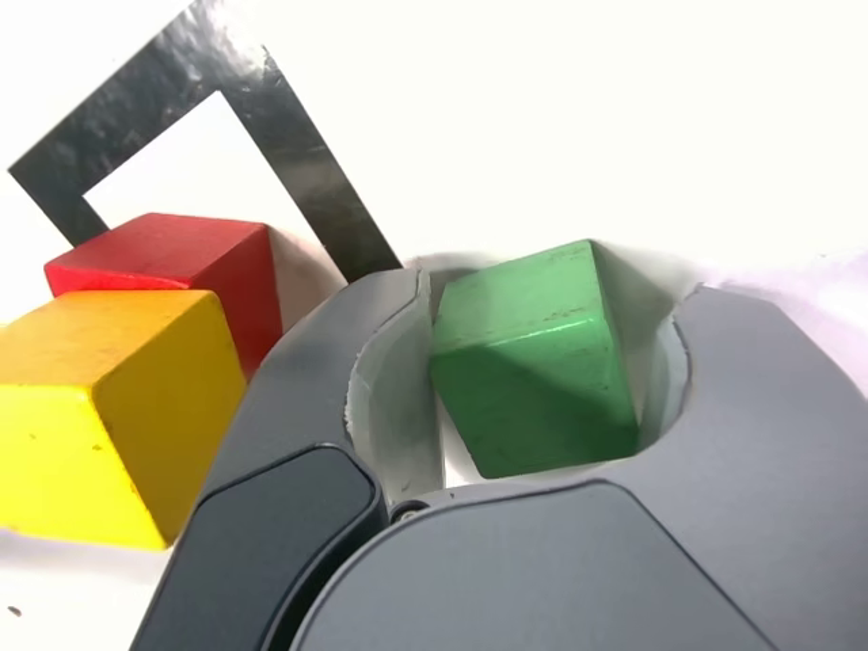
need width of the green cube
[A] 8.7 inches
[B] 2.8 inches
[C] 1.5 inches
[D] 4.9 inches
[C] 1.5 inches
